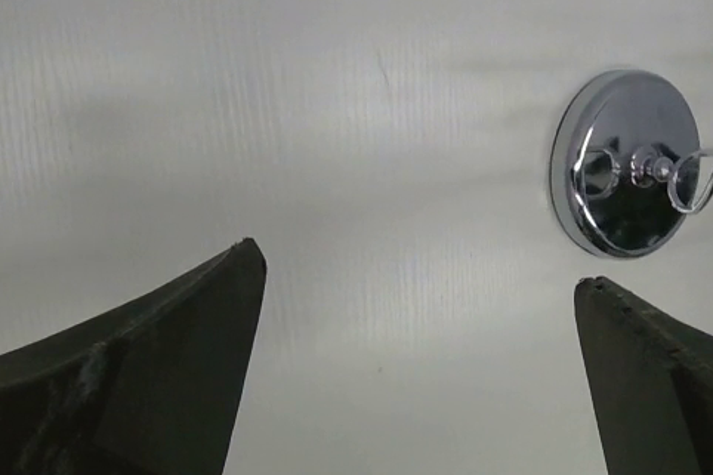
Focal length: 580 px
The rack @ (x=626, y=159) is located 32.1 cm from the end effector's fingertips.
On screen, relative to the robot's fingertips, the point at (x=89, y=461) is lower.
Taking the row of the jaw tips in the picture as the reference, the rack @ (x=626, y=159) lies above it.
